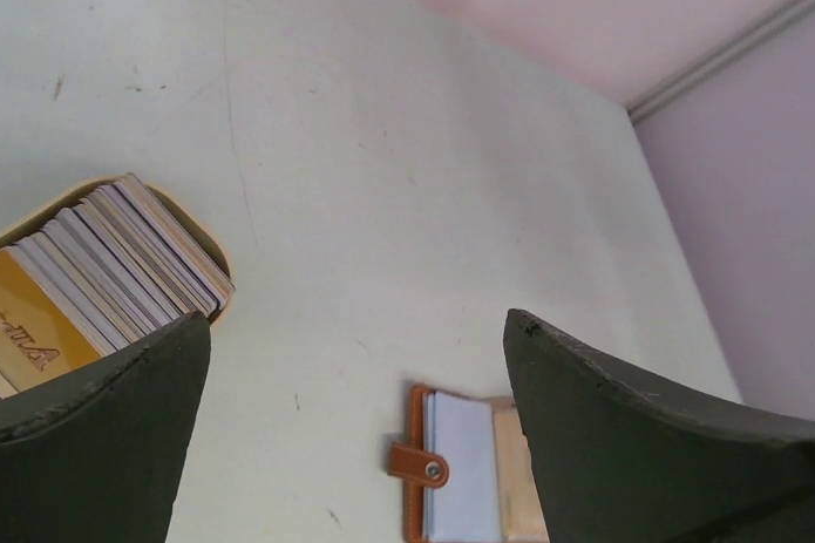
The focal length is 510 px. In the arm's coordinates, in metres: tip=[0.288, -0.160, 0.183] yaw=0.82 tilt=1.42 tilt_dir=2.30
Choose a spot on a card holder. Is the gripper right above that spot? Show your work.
Card holder: pixel (415, 466)
Going straight down, the gripper lands at: (192, 427)
Gap right in the image ≈ 0.138 m
Gap up in the image ≈ -0.013 m
Image right, in the arm's axes = (cos(yaw), sin(yaw)) = (cos(0.82), sin(0.82)) = (0.682, 0.731)
Image up, in the arm's axes = (-sin(yaw), cos(yaw)) = (-0.731, 0.682)
Move = gap right × image right + gap up × image up = 0.138 × (0.682, 0.731) + (-0.013) × (-0.731, 0.682) = (0.104, 0.092) m
Target = tip + move = (0.288, -0.160) + (0.104, 0.092) = (0.392, -0.068) m
Distance to move = √(0.104² + 0.092²) = 0.139 m
Lined up (within 0.02 m)? 0.139 ≥ 0.02, so no
